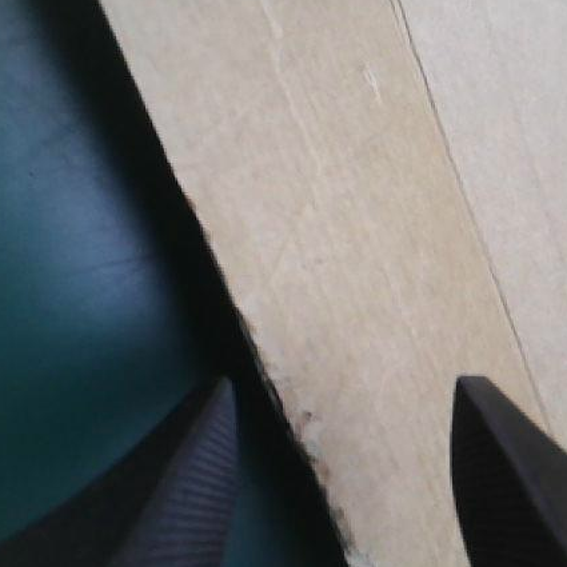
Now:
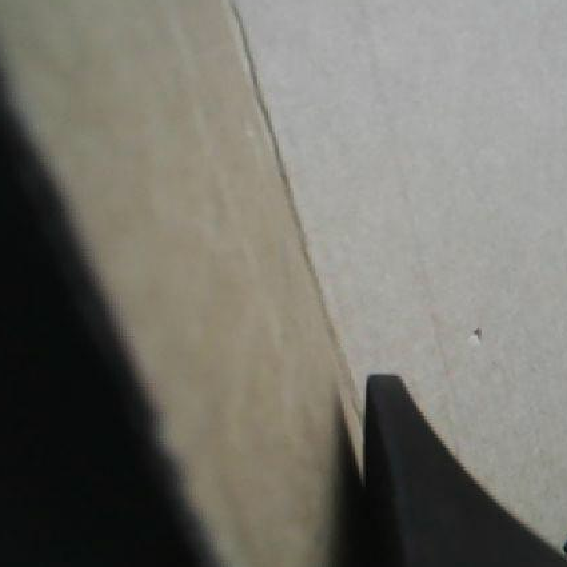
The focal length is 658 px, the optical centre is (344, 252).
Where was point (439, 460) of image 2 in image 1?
on the gripper
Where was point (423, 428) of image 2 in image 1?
on the gripper
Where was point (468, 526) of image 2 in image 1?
on the gripper
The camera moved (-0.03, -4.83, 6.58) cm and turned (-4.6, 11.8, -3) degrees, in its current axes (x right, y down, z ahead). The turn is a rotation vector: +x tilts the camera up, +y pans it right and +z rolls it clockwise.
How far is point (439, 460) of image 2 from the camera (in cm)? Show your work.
In image 1: it moves with the camera, so can't triangulate
Estimated depth ≈ 8.7 cm
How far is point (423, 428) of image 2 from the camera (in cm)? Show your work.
In image 1: it moves with the camera, so can't triangulate
Estimated depth ≈ 9.6 cm
